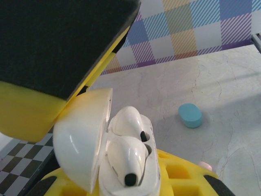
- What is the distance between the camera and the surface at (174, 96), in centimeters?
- The surface at (174, 96) sits about 43.8 cm away.
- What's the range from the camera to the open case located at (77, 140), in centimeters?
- About 4.9 cm.
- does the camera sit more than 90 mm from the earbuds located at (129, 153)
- No.
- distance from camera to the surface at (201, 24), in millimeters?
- Somewhere near 572 mm.
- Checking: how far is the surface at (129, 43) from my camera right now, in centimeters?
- Estimated at 70.4 cm.
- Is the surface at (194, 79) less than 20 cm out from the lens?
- No.
